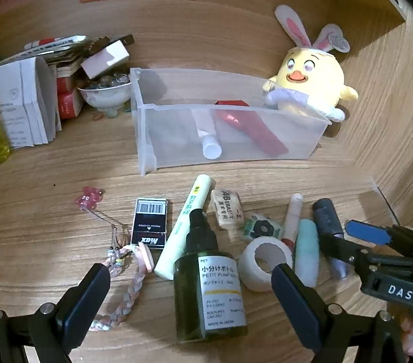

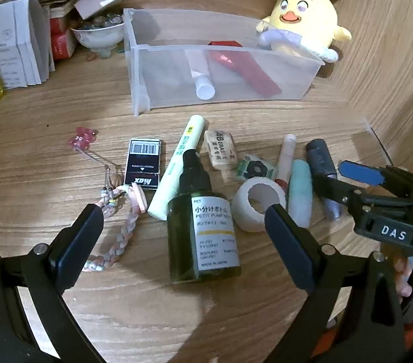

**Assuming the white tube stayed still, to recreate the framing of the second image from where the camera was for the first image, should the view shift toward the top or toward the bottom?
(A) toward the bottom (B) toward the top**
A

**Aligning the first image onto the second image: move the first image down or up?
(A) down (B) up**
B

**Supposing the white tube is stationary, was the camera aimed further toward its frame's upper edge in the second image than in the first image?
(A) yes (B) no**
B

